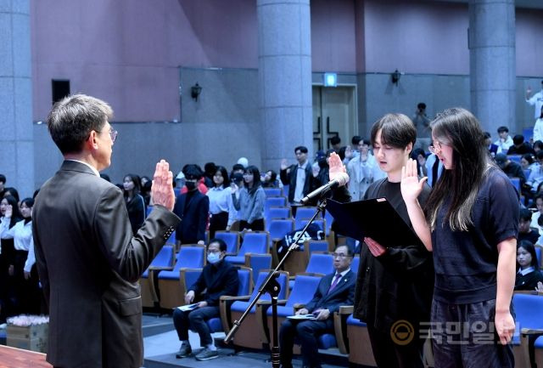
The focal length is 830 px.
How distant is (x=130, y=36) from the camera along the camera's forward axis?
17.7 meters

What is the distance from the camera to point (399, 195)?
12.9ft

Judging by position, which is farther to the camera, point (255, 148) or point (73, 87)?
point (255, 148)

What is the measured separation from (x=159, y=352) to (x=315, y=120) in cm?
1373

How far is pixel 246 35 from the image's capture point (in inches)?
768

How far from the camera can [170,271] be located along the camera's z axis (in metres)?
10.0

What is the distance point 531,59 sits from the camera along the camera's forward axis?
26172 mm

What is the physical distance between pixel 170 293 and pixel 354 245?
2.26 metres

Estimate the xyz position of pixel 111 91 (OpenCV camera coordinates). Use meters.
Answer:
(-3.35, -1.94, 17.36)

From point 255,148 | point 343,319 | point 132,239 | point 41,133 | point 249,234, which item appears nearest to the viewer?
point 132,239

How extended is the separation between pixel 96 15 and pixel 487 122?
30.1ft

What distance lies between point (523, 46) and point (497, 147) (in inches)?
459

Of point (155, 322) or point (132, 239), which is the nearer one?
point (132, 239)

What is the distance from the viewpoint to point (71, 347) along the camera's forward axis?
302 centimetres

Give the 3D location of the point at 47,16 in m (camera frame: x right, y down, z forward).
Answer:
(-4.44, -3.32, 16.44)

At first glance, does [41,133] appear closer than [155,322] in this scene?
No

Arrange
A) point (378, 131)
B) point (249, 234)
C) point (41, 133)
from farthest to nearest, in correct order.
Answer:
point (41, 133) → point (249, 234) → point (378, 131)

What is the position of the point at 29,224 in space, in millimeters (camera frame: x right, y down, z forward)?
(-2887, 485, 9875)

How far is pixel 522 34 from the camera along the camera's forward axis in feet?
84.7

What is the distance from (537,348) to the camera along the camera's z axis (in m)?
6.00

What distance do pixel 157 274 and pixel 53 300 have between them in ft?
23.4

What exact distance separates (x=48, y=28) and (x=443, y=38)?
1188 cm

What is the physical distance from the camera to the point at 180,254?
32.8ft
